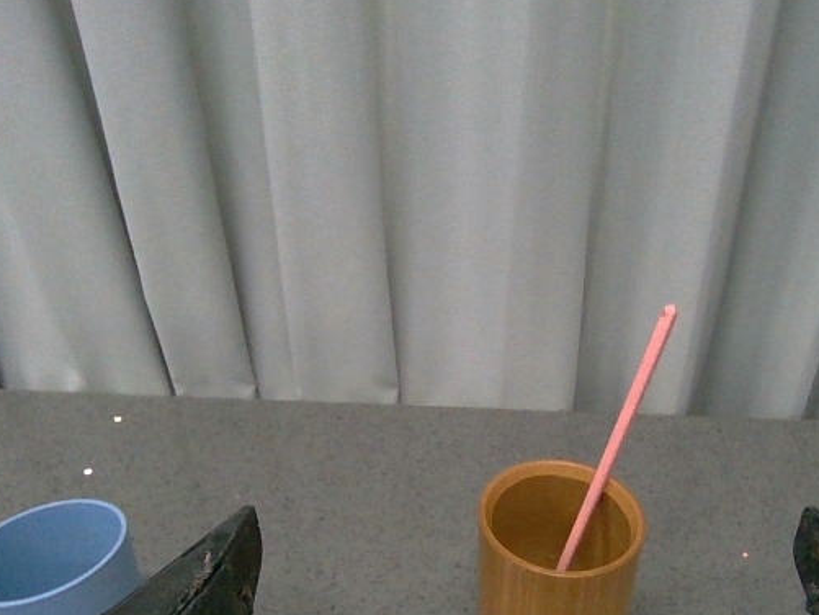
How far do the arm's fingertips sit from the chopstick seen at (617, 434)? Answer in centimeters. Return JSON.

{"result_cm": 24.0}

